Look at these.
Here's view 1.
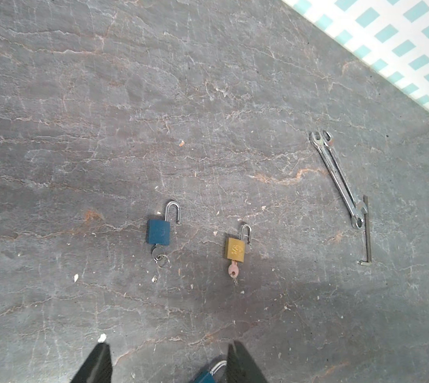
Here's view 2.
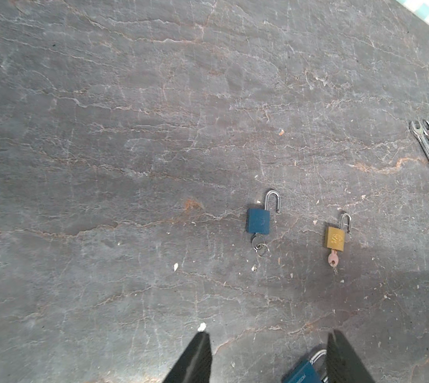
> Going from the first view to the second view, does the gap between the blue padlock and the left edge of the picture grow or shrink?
Grow
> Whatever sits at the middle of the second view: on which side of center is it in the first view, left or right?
Left
